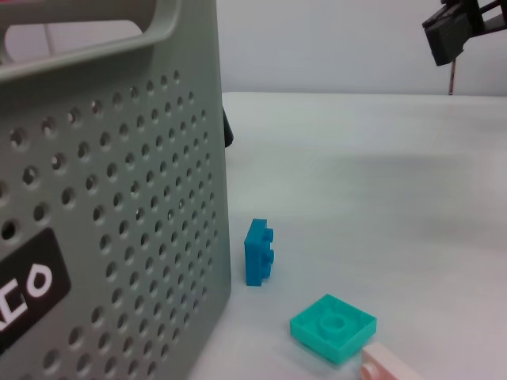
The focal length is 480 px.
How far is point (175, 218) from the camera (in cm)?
19.7
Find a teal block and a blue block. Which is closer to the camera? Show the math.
Teal block: at (333, 326), depth ≈ 24.5 cm
Blue block: at (259, 253), depth ≈ 29.2 cm
Comparison: 24.5 < 29.2
Answer: teal block
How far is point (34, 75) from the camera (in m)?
0.12
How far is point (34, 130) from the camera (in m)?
0.12
